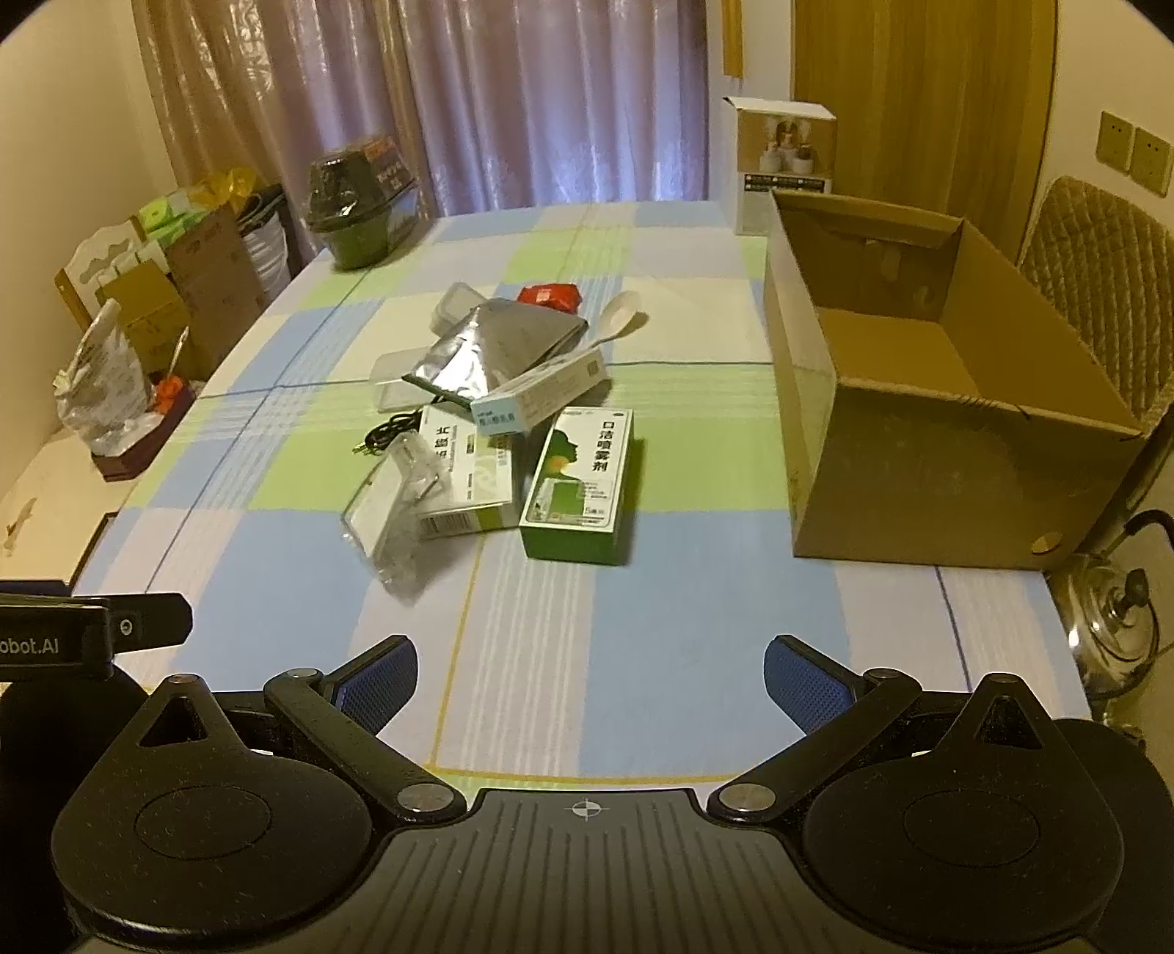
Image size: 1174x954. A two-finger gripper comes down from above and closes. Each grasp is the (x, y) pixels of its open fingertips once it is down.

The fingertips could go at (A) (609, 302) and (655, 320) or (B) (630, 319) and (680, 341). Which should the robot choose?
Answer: A

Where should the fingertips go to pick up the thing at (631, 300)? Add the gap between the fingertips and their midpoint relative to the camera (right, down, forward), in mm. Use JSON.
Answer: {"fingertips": [[587, 312], [657, 317]], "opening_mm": 71, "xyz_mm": [38, -194, 524]}

